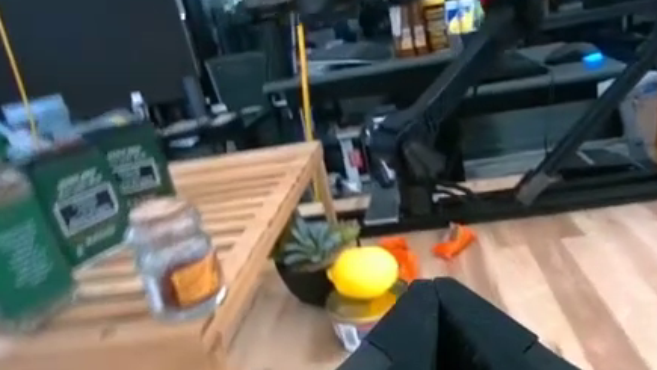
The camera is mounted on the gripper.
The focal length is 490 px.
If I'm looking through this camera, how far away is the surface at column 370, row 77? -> The surface at column 370, row 77 appears at a camera distance of 103.3cm.
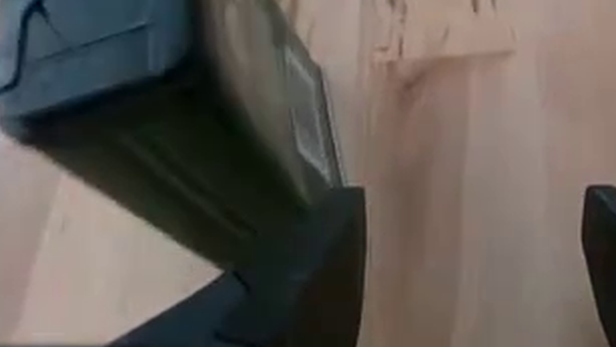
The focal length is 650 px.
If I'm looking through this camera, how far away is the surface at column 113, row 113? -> The surface at column 113, row 113 appears at a camera distance of 9.4cm.
